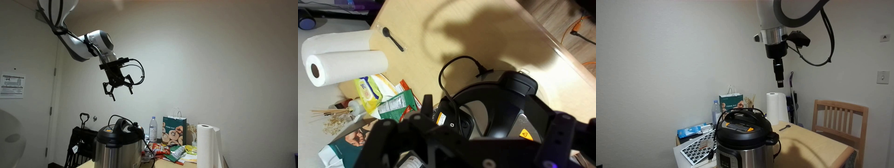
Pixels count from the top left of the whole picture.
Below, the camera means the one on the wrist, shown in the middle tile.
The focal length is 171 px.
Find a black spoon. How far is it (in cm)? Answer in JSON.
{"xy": [393, 39], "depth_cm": 73.7}
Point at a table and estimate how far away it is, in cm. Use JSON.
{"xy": [473, 37], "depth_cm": 60.4}
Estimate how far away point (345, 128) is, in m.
0.817
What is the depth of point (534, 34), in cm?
52.9
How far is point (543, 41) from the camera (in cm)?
52.4
